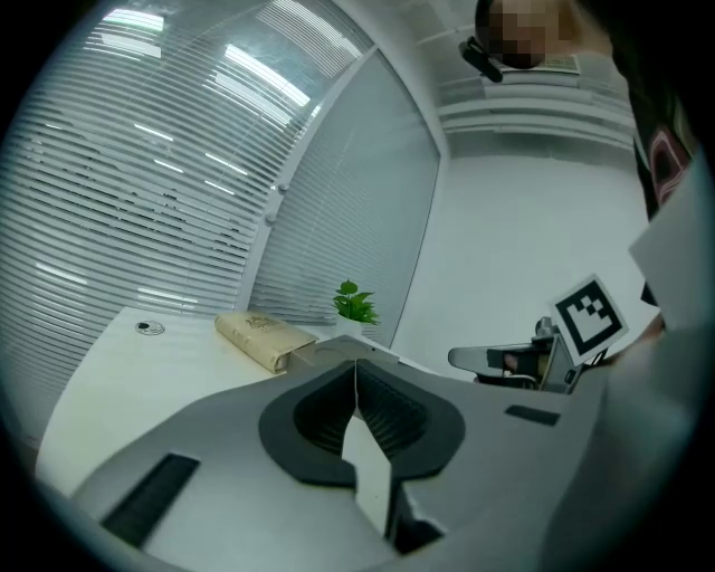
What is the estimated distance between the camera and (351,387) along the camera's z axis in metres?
0.10

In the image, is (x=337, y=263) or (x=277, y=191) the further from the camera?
(x=337, y=263)

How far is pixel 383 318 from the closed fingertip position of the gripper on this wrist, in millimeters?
1027

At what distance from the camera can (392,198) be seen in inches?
35.20

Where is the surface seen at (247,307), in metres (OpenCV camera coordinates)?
(-0.332, 0.074, 0.457)

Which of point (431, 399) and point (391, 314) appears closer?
point (431, 399)

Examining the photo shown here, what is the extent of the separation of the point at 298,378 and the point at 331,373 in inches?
0.72

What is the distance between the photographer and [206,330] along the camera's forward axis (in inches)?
12.63

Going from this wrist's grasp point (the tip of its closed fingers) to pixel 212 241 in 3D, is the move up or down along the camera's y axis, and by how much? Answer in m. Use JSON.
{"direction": "up", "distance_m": 0.165}

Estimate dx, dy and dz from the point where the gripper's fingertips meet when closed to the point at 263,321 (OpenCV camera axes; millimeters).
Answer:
(-261, 48, 305)

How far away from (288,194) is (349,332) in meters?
0.50

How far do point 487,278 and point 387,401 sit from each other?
1.35 metres

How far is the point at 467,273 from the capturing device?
3.675ft

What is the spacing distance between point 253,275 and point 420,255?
3.950ft

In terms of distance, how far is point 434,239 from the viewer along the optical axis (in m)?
1.28

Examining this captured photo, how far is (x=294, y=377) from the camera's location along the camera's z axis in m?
0.08

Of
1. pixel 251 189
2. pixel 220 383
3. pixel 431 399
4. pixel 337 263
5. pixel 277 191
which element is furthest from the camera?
pixel 337 263

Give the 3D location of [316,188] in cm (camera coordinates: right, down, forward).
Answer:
(-14.6, -34.8, 55.7)

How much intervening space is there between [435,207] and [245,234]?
1.41m

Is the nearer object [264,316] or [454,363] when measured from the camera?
[454,363]

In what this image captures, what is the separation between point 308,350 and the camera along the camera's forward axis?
0.34 m

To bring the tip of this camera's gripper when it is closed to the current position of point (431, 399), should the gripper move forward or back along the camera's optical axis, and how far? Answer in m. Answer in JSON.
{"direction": "back", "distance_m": 0.050}

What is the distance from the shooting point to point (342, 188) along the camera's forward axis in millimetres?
638

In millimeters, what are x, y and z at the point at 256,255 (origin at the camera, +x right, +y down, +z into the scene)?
(-292, -83, 445)

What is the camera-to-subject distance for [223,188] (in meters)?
0.35

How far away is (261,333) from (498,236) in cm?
154.5

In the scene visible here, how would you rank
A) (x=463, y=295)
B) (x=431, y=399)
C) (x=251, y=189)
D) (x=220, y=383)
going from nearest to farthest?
(x=431, y=399)
(x=220, y=383)
(x=251, y=189)
(x=463, y=295)
